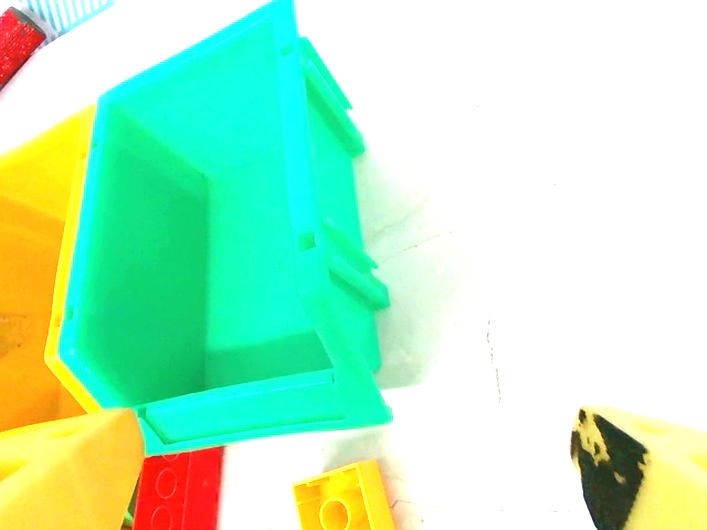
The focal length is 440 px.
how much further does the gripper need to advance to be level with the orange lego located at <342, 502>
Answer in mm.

About 41 mm.

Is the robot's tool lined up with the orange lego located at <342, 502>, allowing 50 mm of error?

No.

